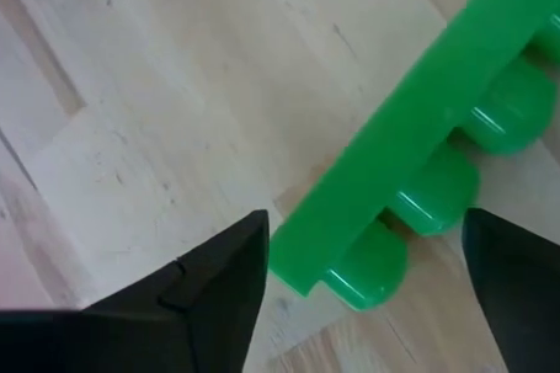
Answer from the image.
[request] Looking down the gripper's axis, how far ahead of the tips is the long green toy brick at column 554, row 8 in cm? Number only.
[reply] 1.0
[request] Camera view: the long green toy brick left or right of the gripper?
[reply] right
[request] Vertical offset of the long green toy brick w.r.t. gripper axis, tool frame. In cm, please. Number only. Positive means up.
[reply] +5.6
